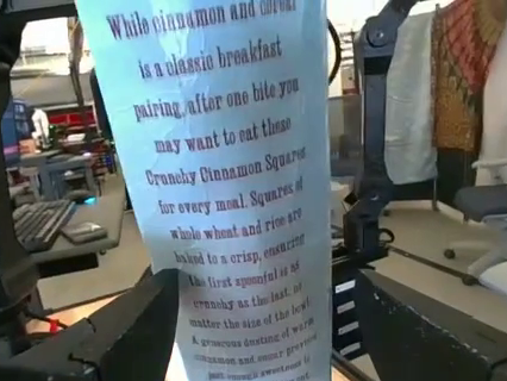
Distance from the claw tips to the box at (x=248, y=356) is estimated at 29 mm.
